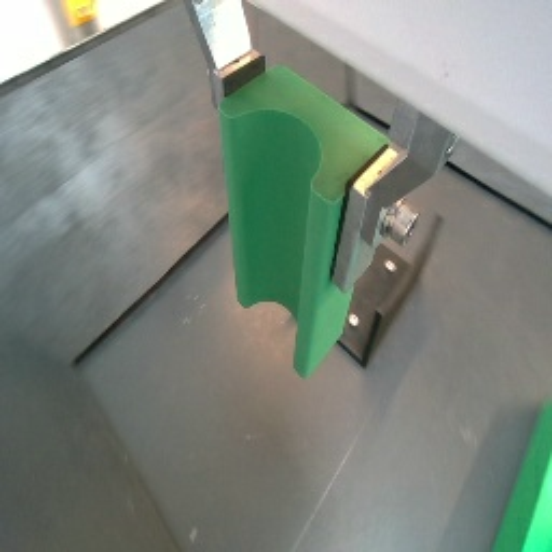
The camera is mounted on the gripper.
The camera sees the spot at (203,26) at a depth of 5.1 inches.
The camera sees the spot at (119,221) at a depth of 14.8 inches.
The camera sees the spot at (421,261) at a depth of 13.4 inches.
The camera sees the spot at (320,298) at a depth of 5.6 inches.
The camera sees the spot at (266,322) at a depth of 14.8 inches.
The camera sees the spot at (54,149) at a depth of 13.7 inches.
